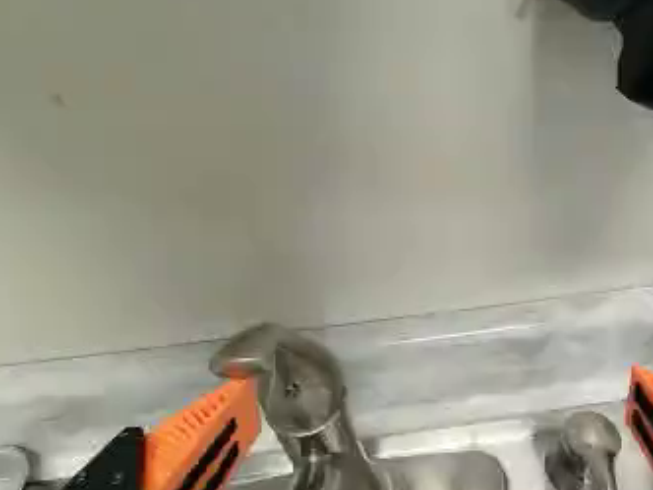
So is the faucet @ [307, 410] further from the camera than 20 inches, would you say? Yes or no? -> No
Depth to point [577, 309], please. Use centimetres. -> It's roughly 36 centimetres from the lens.
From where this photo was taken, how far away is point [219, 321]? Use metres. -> Roughly 0.39 metres.
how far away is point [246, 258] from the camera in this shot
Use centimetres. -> Depth: 35 centimetres.
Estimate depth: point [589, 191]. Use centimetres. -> Roughly 30 centimetres from the viewpoint.
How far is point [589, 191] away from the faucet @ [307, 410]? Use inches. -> About 9 inches, straight-line.
